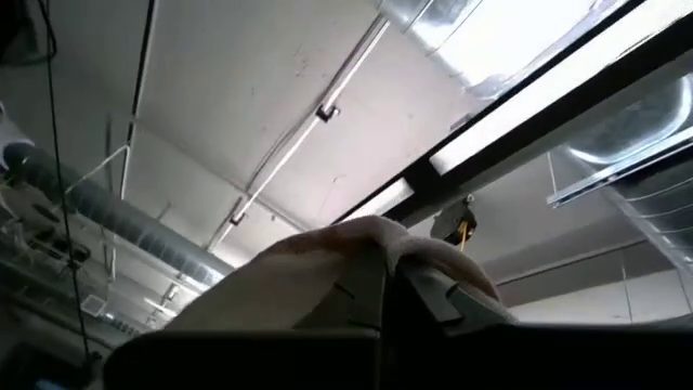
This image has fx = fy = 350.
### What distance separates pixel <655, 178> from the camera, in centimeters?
around 165.1 centimeters

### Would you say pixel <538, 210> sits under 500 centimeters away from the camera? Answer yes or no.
yes

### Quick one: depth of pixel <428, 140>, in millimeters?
around 2214 millimeters

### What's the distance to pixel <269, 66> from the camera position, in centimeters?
around 221.1 centimeters

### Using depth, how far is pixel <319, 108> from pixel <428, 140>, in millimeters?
around 730 millimeters

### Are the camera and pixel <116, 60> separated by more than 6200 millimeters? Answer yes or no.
no

